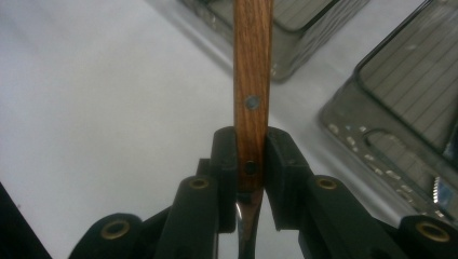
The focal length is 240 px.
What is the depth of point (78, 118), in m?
0.220
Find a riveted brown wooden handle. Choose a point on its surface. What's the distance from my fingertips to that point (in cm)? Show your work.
Where the fingertips would meet: pixel (247, 143), depth: about 11.2 cm
Riveted brown wooden handle: pixel (253, 91), depth: about 7.6 cm
Forward = object depth - fingertip depth = 7.6 - 11.2 = -3.6 cm
Right of the fingertips: about -0.1 cm
Down from the fingertips: about -1.9 cm
Total distance = sqrt(forward^2 + right^2 + down^2) = sqrt((-3.6)^2 + (-0.1)^2 + (-1.9)^2) = 4.1 cm
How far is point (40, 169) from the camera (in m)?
0.211
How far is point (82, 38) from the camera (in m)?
0.241
